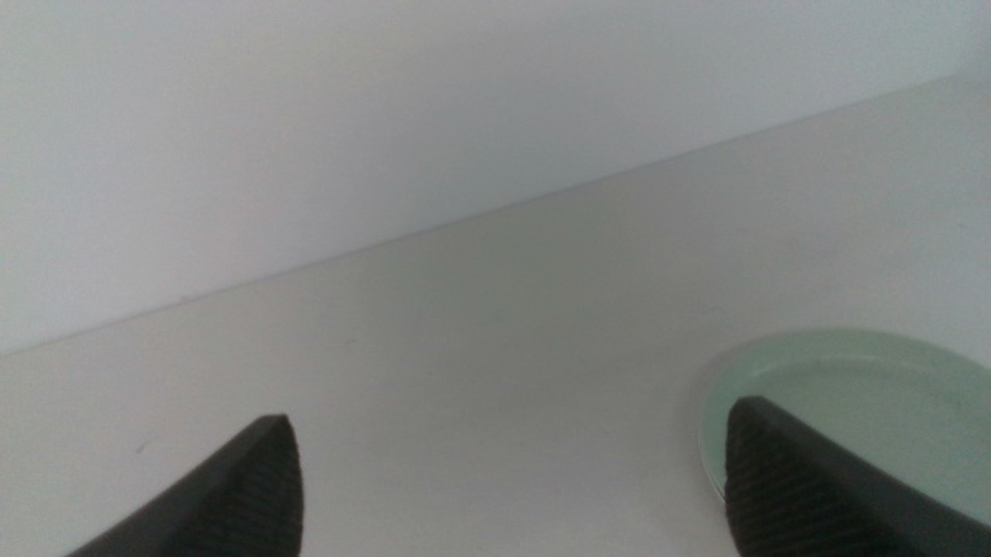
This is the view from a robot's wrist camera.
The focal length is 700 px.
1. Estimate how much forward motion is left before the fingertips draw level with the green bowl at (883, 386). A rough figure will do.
29 cm.
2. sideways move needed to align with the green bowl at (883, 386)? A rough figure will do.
Right 24 cm.
